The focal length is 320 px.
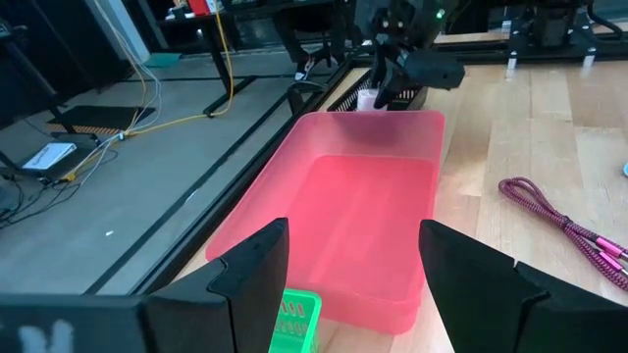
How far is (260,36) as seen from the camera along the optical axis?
3.520m

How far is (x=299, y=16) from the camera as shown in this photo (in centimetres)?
199.7

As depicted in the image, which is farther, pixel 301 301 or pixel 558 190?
pixel 558 190

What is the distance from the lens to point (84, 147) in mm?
2648

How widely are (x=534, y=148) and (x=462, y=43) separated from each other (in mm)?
356

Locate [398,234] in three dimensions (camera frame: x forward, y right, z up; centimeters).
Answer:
(33.4, 8.6, -5.8)

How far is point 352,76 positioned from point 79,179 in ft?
8.109

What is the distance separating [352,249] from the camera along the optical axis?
13.03 inches

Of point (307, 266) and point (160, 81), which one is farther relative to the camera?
point (160, 81)

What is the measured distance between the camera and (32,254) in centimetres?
176.0

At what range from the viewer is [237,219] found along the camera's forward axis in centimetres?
31.5

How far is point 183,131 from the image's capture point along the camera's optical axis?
2563 millimetres

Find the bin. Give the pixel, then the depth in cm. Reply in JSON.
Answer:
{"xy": [363, 216], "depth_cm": 36.5}

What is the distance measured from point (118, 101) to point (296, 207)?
386.5cm

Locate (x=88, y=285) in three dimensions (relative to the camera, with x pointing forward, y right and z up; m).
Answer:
(1.488, -1.080, -0.502)

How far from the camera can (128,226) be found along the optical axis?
1782mm

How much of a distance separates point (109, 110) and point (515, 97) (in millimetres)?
3797

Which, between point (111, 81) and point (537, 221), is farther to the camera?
point (111, 81)
